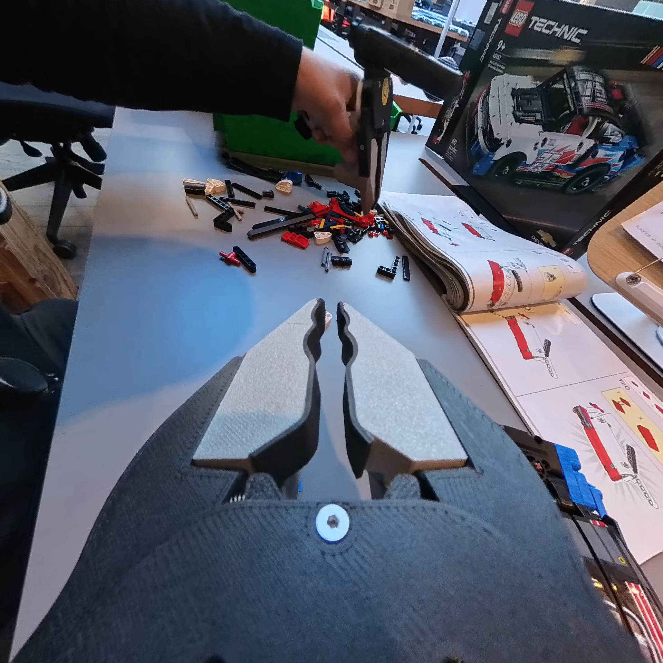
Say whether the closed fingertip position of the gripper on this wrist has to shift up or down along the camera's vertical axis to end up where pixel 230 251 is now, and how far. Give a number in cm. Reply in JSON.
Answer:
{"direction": "up", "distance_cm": 7.6}

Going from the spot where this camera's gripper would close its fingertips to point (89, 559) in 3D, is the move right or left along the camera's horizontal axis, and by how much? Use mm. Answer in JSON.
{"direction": "left", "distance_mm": 42}

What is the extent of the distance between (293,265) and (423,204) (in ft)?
0.988

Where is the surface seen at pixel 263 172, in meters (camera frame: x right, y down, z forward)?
(-0.105, -0.248, 0.432)

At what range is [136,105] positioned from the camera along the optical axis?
29.1cm

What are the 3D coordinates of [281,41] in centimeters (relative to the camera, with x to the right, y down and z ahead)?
(-5.3, -30.6, 29.3)

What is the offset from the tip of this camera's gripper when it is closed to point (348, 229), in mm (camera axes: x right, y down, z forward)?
(24, -128, 234)

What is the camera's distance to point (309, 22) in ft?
1.824

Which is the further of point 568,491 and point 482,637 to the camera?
point 568,491

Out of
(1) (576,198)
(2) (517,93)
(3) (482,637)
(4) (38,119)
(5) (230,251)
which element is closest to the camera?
(3) (482,637)

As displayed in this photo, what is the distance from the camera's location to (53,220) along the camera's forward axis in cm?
106.7

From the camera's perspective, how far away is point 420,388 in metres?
0.083

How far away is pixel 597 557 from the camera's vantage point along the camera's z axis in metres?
0.139

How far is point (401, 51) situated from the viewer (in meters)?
0.287

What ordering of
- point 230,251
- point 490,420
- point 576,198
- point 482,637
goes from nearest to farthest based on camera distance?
point 482,637
point 490,420
point 230,251
point 576,198

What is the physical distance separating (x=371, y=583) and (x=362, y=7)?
4.167 metres

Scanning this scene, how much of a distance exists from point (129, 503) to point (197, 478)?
0.49 inches

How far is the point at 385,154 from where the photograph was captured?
399mm

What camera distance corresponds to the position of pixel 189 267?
11.37 inches

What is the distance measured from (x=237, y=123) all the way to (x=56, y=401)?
0.437 meters

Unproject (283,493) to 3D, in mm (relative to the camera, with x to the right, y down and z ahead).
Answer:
(-31, 104, 179)

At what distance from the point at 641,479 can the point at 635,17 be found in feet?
1.779

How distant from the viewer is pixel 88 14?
0.230m

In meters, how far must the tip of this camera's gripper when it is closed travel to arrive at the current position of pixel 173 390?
0.143

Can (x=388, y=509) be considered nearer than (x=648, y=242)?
Yes

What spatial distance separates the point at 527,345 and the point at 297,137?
461 mm
